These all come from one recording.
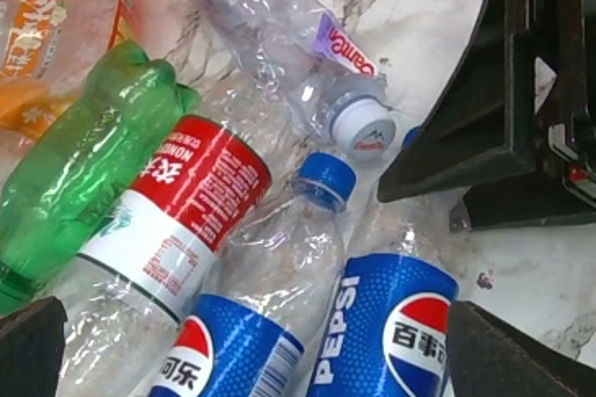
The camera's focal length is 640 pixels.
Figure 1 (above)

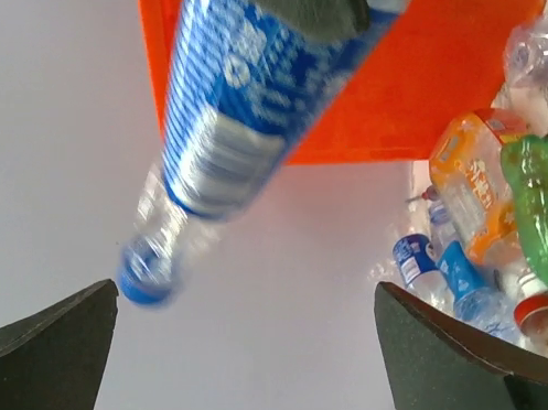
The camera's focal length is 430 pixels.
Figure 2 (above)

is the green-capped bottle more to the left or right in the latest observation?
right
